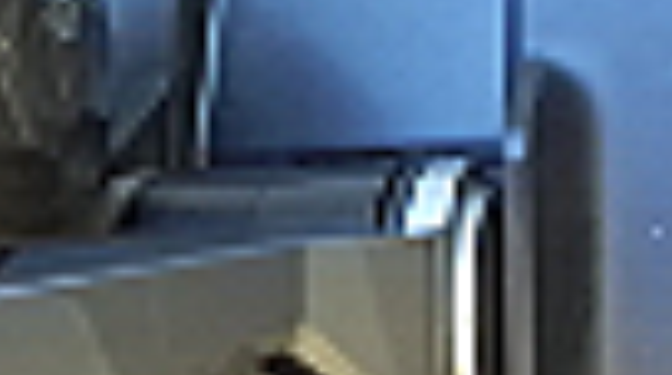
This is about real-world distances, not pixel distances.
The vector from the spot at (568, 14) to the spot at (380, 251) has a length of 0.18m.
For the spot at (360, 123) versus the spot at (568, 340), the deeper object is the spot at (360, 123).
Going straight from the spot at (153, 300) to the spot at (360, 123) covers 0.27m.
The direct distance between the spot at (182, 350) and the spot at (568, 340) works out to 0.24m.
Between the spot at (182, 350) and the spot at (597, 330), the object deeper in the scene is the spot at (597, 330).
Ranking the spot at (568, 14) and the spot at (380, 251) by depth, the farther comes out as the spot at (568, 14).
